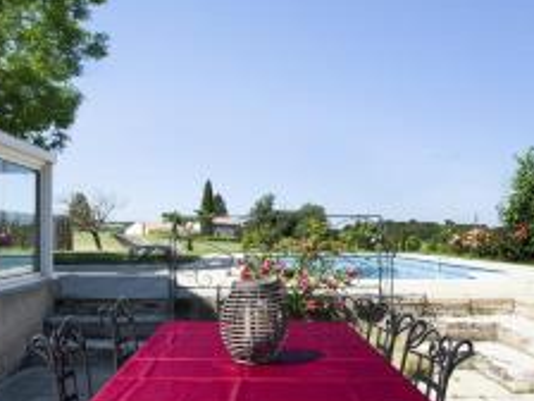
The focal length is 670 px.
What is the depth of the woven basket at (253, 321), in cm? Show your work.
Endpoints: (252, 279), (252, 364)
Physical size ≈ 36.2 cm
Size in pixels = 364 - 279 = 85 px
Depth = focal length * physical size / size in pixels = 670 * 36.2 / 85 = 285.3 cm
